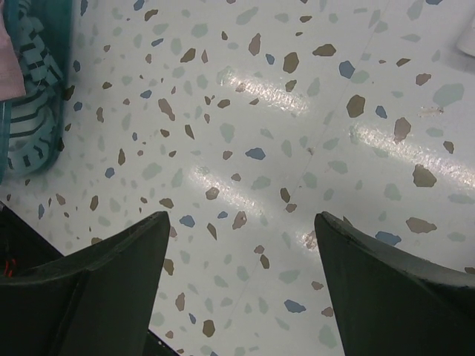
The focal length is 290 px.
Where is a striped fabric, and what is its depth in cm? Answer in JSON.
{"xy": [33, 129], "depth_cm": 34.7}
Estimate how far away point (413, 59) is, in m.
0.228
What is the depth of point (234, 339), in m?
0.291
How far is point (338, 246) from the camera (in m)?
0.112
